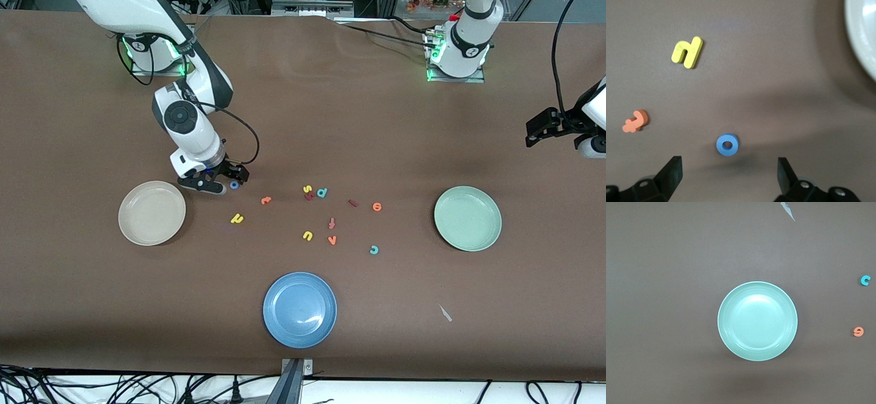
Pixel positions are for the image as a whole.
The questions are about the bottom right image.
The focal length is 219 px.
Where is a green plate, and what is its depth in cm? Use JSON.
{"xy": [757, 321], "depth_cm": 55.7}
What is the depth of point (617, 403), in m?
0.592
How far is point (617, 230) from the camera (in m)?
0.530
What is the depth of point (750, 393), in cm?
58.9
